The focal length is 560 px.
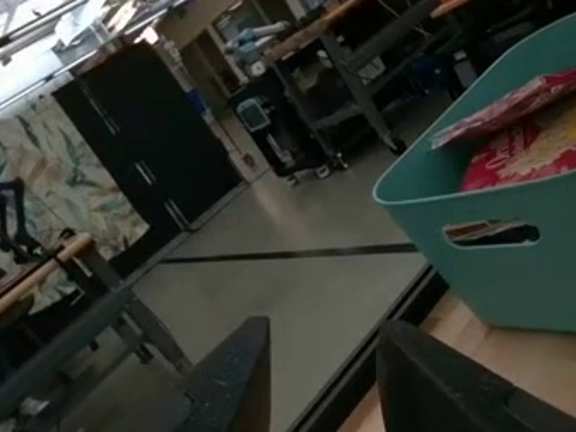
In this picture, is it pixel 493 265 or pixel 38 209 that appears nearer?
pixel 493 265

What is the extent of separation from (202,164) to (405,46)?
2019 millimetres

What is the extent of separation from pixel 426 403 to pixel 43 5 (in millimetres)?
5319

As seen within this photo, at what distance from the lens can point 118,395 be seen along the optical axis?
9.449 ft

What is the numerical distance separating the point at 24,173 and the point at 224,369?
4.677 meters

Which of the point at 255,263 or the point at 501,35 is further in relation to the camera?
the point at 255,263

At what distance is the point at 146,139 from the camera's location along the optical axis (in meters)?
4.789

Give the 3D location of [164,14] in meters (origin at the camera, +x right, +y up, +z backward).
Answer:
(-1.097, 1.789, -5.012)

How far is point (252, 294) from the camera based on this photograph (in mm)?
3135

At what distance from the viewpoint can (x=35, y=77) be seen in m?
4.678

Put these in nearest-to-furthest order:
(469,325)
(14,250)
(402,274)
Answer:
(469,325), (402,274), (14,250)

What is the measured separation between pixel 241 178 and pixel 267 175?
1.129 feet

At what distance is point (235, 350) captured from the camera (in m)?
0.086

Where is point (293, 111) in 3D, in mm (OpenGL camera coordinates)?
(37, 788, -4272)

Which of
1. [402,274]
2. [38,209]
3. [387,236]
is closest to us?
[402,274]

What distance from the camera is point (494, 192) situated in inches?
11.40

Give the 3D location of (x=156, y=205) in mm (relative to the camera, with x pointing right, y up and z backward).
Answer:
(-1134, 84, -4769)

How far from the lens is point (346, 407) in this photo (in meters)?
0.388

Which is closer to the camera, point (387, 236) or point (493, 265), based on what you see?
point (493, 265)

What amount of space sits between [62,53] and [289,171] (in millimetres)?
2201

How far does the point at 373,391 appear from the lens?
0.392m

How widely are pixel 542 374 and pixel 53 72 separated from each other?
5087 mm

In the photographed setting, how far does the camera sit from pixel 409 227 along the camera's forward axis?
1.160ft
